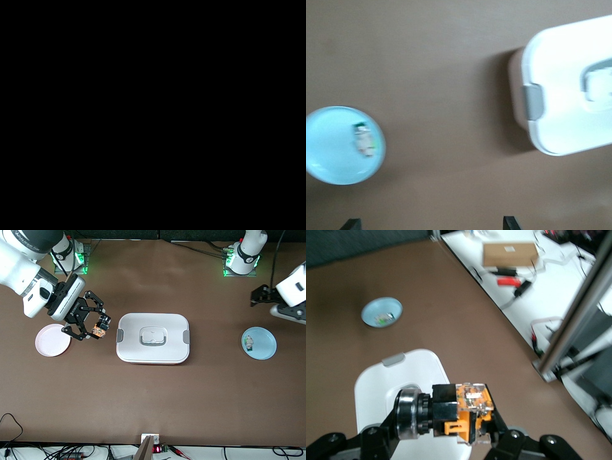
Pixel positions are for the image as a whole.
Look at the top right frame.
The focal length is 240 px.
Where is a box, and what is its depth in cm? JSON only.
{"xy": [583, 105], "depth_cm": 45.4}
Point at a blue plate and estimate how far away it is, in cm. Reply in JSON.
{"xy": [326, 160], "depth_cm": 54.9}
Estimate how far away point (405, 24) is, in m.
0.51
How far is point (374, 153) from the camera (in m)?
0.55
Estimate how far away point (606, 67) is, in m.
0.44
